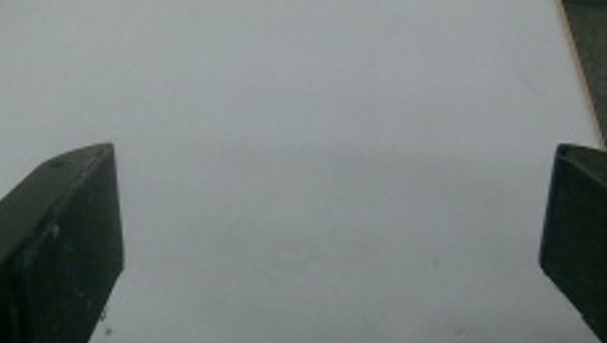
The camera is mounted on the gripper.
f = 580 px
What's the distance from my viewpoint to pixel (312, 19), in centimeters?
19.0 centimeters
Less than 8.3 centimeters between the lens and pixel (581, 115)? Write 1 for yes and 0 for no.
0
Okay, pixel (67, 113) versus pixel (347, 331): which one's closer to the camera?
pixel (347, 331)
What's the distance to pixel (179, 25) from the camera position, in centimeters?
19.4 centimeters
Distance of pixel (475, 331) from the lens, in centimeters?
12.1 centimeters
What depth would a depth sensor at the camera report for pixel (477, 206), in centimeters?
14.0 centimeters
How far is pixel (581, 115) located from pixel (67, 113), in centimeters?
14.6 centimeters
